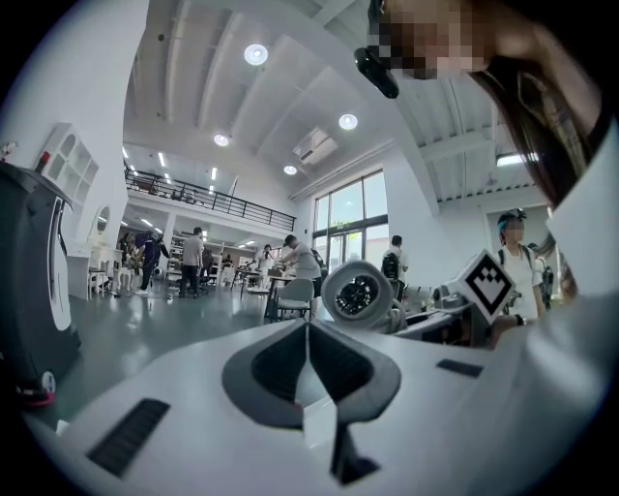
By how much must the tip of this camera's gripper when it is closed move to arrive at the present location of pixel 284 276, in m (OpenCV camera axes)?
(-0.331, 0.368, 1.982)

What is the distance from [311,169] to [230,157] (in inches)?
131.43

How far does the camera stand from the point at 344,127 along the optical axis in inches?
121.56

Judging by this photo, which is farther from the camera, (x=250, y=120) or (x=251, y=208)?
(x=251, y=208)

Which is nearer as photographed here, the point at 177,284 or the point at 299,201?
the point at 177,284

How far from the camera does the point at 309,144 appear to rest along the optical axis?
12.722 ft

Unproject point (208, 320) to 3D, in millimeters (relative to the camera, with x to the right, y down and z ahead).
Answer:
(-1362, 1003, 1673)

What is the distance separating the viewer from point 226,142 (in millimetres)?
3566

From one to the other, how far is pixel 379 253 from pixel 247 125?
600.7 cm

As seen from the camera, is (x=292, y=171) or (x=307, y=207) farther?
(x=307, y=207)

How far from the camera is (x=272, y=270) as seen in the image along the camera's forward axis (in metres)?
2.09

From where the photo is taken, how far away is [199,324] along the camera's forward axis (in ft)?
4.87

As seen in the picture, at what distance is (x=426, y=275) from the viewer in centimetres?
247.5

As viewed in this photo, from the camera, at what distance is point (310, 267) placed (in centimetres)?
230.9

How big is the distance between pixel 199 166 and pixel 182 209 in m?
2.52

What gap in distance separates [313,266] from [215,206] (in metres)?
4.83

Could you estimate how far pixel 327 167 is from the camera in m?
5.07

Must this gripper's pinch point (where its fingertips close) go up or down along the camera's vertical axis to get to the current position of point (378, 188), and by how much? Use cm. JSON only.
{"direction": "up", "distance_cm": 184.1}

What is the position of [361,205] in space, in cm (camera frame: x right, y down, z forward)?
(172.9, -133.6, 438.3)

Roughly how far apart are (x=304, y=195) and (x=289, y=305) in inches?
216.80

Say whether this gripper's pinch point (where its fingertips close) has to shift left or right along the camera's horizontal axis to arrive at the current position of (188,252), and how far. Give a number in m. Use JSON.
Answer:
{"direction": "left", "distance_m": 2.531}

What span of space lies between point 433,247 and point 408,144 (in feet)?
7.37

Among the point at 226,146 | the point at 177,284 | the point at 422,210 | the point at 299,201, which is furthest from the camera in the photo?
the point at 299,201

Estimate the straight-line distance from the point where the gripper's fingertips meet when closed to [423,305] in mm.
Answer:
1157

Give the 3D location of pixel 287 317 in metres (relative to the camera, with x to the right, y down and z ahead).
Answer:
(-0.313, 1.138, 2.241)

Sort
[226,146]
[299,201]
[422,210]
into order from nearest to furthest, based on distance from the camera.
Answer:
[422,210], [226,146], [299,201]

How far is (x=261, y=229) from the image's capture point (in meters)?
5.62
